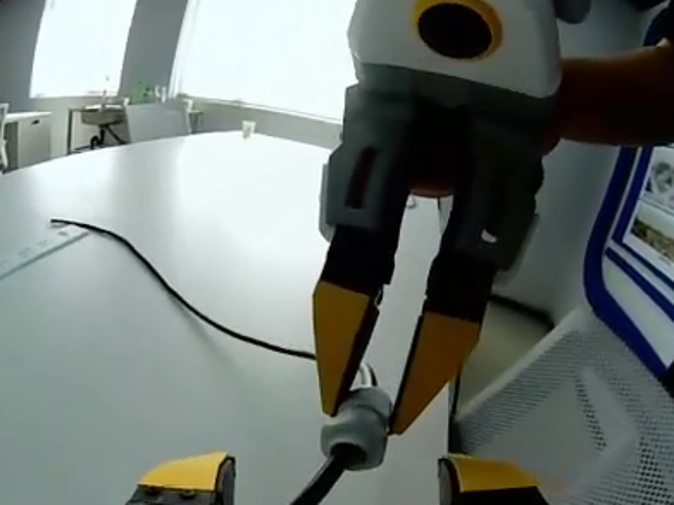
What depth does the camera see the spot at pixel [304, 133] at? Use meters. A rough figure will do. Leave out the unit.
2.4
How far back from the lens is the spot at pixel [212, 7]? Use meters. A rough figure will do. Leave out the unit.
2.3
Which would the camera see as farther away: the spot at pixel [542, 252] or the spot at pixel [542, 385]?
spot at pixel [542, 252]
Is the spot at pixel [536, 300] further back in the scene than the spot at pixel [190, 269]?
yes
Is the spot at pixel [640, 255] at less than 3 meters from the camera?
yes
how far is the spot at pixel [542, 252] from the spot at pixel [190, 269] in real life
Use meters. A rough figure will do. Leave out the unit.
2.3
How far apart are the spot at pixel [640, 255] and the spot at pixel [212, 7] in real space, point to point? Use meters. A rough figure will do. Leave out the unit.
3.3
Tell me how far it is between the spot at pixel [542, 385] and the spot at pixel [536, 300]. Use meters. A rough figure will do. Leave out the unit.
2.4
